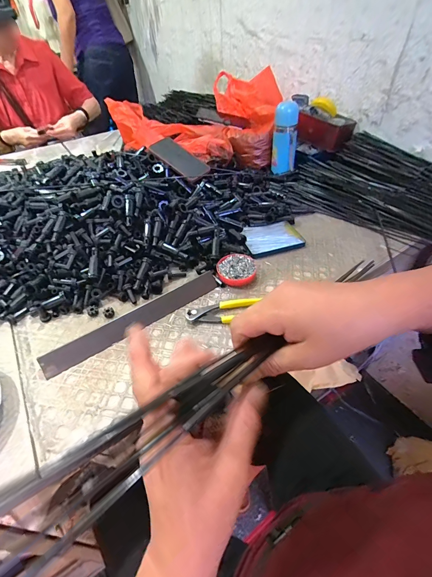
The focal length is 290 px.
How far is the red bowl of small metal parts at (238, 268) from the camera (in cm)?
56.9
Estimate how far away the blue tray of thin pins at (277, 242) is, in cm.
65.1
